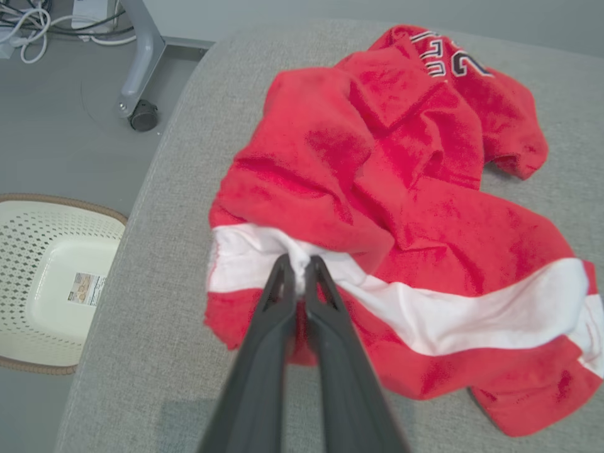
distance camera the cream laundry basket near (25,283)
0.561m

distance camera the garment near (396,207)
0.154m

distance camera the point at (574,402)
0.148m

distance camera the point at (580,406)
0.149m

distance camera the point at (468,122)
0.171m

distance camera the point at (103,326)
0.211m

